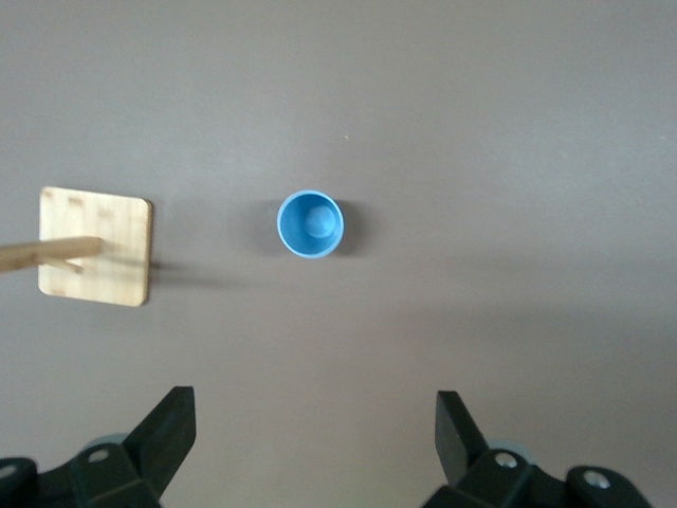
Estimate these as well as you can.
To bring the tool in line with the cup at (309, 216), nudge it left.
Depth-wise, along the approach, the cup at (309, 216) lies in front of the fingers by 16.6in.
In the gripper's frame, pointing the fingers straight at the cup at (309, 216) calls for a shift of 1.4in left and 3.3in up.
